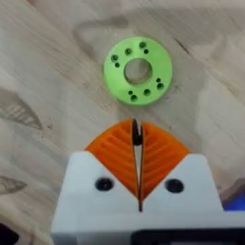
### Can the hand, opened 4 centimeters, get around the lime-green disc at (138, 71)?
No

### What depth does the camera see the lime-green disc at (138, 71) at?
33.3 centimeters

